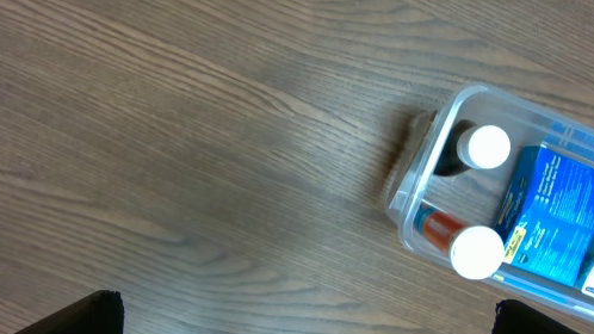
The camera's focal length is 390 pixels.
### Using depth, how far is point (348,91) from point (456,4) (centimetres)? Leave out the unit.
13.3

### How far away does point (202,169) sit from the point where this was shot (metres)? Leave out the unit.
0.366

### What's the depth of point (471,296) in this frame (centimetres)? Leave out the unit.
38.4

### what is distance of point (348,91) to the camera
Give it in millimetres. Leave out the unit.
368

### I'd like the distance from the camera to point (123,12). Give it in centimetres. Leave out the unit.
35.6

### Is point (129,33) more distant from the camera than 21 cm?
Yes.

